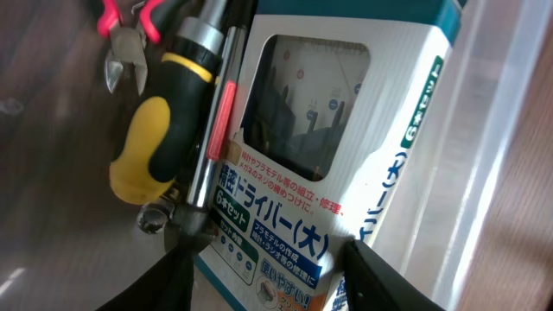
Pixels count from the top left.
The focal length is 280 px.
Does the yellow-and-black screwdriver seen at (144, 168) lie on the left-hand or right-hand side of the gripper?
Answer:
left
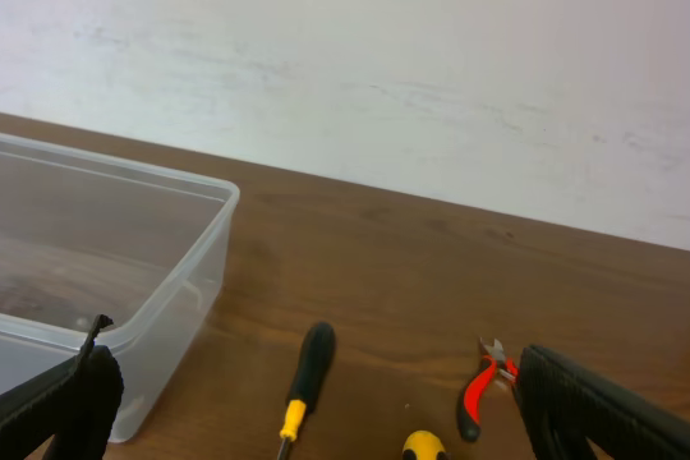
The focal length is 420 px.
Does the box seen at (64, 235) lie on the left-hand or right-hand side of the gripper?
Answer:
left
